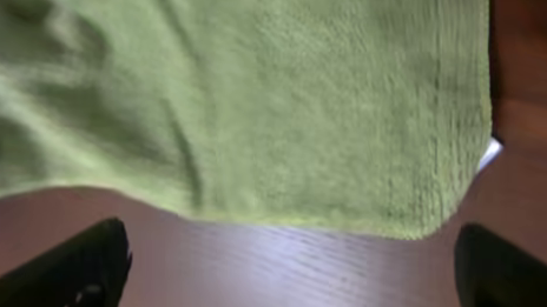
Looking through the camera, the cloth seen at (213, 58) is about 20.4 cm away.
The off-center distance of the cloth from the gripper centerline is 4.0 cm left.
In gripper coordinates, the vertical delta from the gripper's pointing axis to the cloth is 1.2 cm up.
